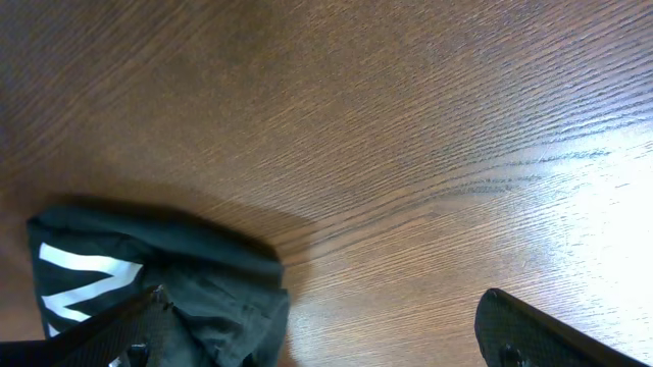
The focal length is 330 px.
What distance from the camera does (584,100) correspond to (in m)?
0.171

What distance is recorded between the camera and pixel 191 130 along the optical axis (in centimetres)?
22.8

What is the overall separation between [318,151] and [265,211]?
0.064 metres

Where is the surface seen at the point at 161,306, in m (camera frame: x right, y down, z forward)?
(-0.045, 0.034, 0.091)

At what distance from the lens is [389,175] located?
21.1cm

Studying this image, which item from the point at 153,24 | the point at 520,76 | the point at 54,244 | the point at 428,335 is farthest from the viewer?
the point at 54,244

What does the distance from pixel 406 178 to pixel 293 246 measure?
99mm

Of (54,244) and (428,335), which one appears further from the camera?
(54,244)

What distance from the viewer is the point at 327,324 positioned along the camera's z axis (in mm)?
276

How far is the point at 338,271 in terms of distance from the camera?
251mm

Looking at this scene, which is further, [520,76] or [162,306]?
[520,76]

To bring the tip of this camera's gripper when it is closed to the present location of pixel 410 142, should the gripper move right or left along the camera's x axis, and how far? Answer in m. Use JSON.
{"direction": "right", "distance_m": 0.053}

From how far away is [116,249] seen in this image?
0.280 metres

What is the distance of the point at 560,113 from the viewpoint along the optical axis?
17.6cm

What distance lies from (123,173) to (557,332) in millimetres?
280

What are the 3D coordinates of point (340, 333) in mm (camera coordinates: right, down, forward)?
(14, 128, 277)

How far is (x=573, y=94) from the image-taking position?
0.560ft

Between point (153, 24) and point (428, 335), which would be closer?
point (153, 24)

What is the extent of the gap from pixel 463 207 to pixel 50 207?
340 mm

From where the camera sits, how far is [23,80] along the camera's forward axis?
0.241m

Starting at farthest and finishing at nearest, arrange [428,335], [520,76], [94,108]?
1. [428,335]
2. [94,108]
3. [520,76]

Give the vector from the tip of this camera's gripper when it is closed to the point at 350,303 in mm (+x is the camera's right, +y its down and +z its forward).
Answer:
(21, 61, 167)

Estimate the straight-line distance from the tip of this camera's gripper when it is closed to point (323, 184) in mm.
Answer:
133

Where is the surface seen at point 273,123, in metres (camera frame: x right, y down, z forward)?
(-0.032, -0.038, 0.213)

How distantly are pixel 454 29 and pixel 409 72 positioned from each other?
0.100 feet

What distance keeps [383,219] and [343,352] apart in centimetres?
13.9

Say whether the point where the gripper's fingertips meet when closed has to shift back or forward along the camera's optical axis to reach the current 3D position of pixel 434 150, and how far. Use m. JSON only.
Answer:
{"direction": "forward", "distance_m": 0.104}
